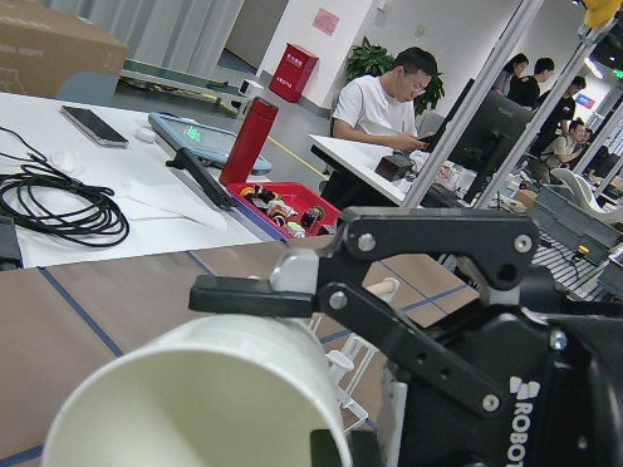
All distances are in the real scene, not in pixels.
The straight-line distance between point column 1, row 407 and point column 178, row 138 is 1.001 m.
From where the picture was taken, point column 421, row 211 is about 0.185 m away.
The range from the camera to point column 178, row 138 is 1.422 m.
